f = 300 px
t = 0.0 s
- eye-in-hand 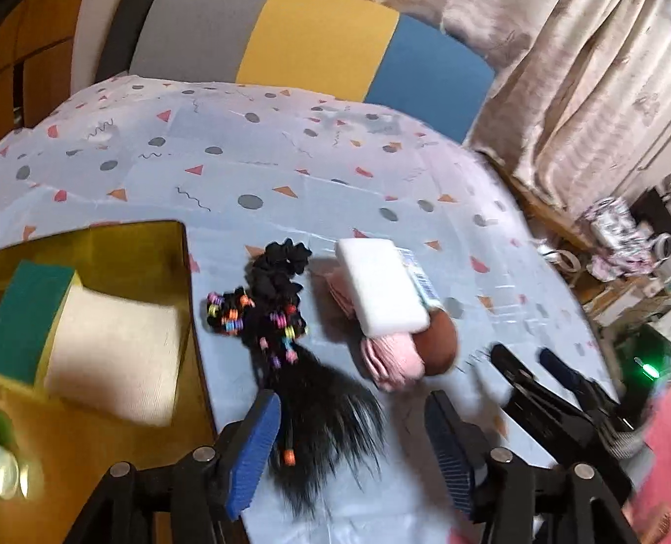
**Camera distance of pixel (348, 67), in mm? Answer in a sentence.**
The depth is 731 millimeters.

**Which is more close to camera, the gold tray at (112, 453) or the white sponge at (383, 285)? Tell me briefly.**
The gold tray, by the look of it.

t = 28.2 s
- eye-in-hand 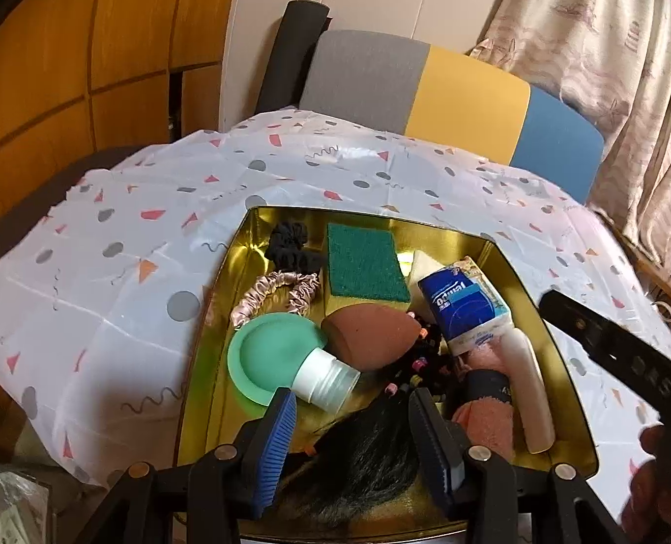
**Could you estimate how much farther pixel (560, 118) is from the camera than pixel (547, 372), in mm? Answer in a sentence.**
Pixel (560, 118) is 554 millimeters farther back.

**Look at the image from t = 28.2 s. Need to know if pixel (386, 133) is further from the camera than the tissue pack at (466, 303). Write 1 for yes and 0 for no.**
1

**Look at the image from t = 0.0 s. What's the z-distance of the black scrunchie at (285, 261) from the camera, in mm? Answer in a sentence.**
I'd estimate 262 millimeters.

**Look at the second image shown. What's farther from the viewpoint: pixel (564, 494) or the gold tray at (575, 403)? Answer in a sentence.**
That's the gold tray at (575, 403).

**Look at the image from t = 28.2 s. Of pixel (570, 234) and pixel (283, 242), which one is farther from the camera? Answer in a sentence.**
The more distant is pixel (570, 234).

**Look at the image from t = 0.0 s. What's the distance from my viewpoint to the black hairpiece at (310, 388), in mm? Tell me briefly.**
About 194 millimeters from the camera.

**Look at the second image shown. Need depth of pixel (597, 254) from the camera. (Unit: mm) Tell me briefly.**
497 millimeters or so.

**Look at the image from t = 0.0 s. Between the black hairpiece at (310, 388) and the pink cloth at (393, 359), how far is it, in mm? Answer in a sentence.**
I get 75 millimeters.

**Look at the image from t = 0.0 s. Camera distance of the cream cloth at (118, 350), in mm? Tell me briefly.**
160 millimeters or so.

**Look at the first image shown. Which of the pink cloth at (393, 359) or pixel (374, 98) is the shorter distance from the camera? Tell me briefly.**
The pink cloth at (393, 359), I think.

